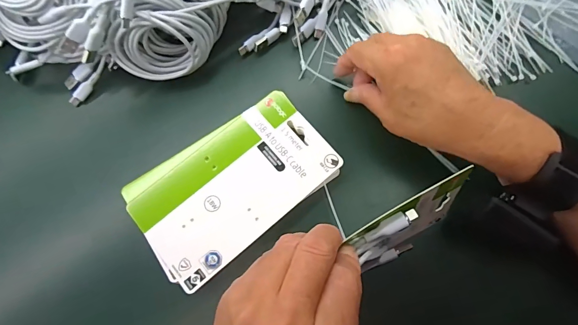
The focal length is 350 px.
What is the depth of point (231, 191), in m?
0.32
